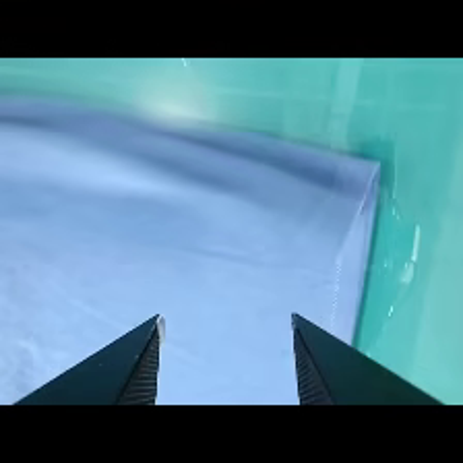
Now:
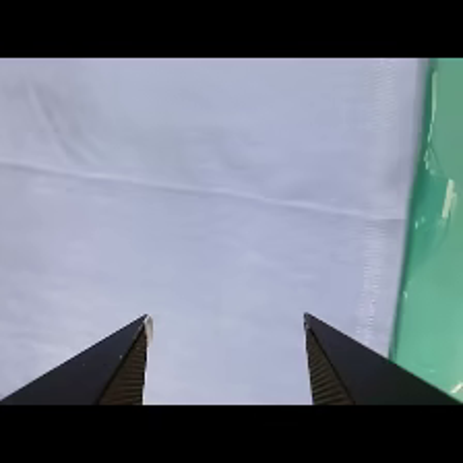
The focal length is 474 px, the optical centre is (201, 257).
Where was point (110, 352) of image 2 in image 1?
on the gripper
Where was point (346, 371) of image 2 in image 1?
on the gripper
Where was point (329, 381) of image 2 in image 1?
on the gripper
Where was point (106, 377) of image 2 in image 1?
on the gripper
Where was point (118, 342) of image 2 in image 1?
on the gripper
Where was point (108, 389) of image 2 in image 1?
on the gripper
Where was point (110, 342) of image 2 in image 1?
on the gripper
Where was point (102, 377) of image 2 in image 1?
on the gripper
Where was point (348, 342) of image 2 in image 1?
on the gripper
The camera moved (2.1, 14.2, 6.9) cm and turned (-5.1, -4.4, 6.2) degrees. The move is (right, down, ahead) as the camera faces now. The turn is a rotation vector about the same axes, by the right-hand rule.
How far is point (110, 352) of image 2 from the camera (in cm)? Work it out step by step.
Same point in image 1: it moves with the camera, so can't triangulate
Depth ≈ 13.4 cm
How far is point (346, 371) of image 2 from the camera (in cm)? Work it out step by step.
Same point in image 1: it moves with the camera, so can't triangulate
Depth ≈ 12.2 cm
